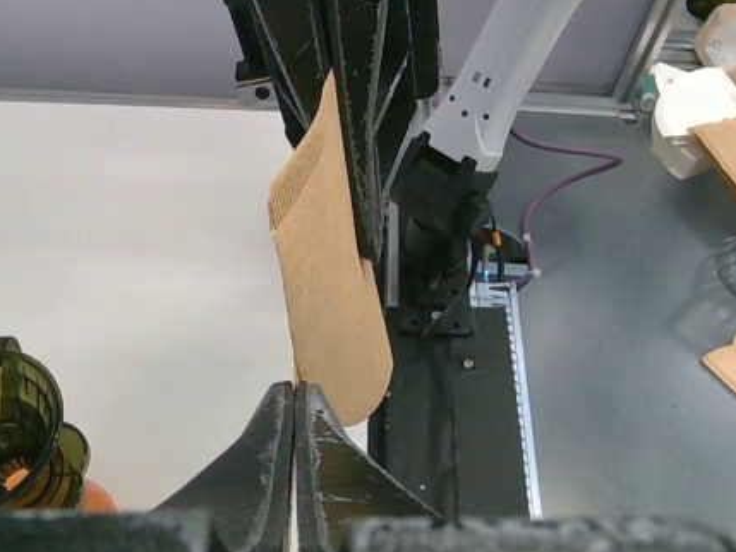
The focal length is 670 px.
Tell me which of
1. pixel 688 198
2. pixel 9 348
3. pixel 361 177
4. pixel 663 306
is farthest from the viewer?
pixel 688 198

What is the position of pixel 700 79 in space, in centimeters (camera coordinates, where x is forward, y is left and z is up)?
(85.9, -39.7, 23.5)

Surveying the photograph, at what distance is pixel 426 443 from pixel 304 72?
43.3 cm

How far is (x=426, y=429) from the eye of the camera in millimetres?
590

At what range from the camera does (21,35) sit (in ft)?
2.779

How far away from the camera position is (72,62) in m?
0.875

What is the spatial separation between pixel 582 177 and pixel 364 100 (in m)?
0.655

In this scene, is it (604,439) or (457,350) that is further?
(457,350)

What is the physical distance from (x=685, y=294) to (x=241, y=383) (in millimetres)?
457

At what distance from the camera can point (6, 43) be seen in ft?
2.813

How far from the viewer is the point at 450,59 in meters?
0.900

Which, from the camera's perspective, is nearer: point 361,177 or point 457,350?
point 361,177

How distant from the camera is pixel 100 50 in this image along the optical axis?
86.3 cm

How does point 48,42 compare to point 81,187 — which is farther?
point 48,42

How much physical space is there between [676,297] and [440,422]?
0.292m

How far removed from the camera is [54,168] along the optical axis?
760mm

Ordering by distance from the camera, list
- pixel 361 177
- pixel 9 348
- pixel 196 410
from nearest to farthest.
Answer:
pixel 361 177 → pixel 9 348 → pixel 196 410

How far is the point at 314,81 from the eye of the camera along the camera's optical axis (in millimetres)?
207

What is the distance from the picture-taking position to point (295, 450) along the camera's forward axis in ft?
0.343

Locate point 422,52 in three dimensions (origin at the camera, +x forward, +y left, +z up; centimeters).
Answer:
(25.0, -1.9, 8.0)

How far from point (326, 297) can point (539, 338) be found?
0.533 m

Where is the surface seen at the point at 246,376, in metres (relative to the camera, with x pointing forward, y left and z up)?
(0.610, 0.113, -0.093)
